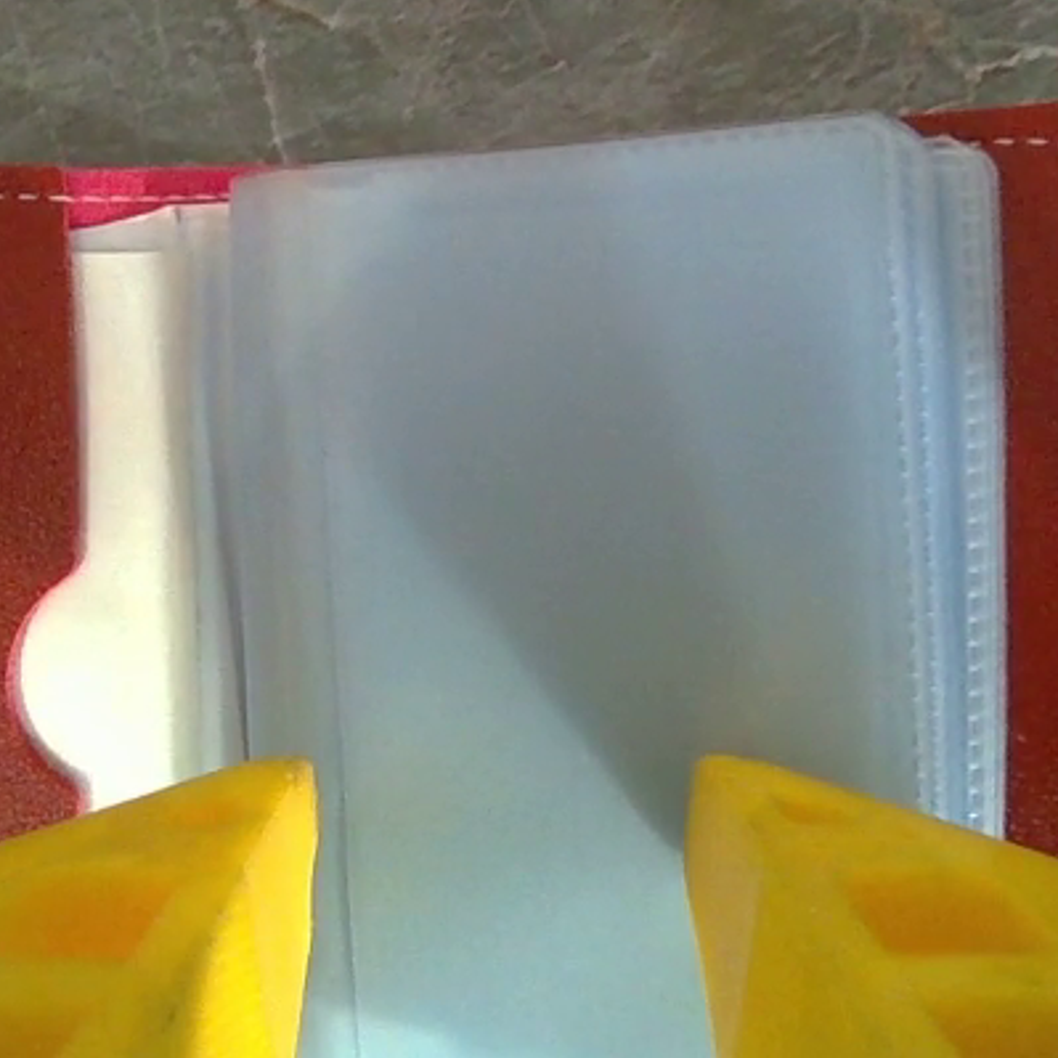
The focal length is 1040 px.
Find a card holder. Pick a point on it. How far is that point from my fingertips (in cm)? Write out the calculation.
Where the fingertips would meet: pixel (507, 808), depth: about 9.3 cm
Card holder: pixel (608, 481), depth: about 9.4 cm
Forward = object depth - fingertip depth = 9.4 - 9.3 = 0.1 cm
Right of the fingertips: about 0.9 cm
Down from the fingertips: about -2.9 cm
Total distance = sqrt(forward^2 + right^2 + down^2) = sqrt(0.1^2 + 0.9^2 + (-2.9)^2) = 3.0 cm
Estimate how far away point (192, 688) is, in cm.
10.4
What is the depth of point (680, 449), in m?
0.093
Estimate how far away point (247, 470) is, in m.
0.102
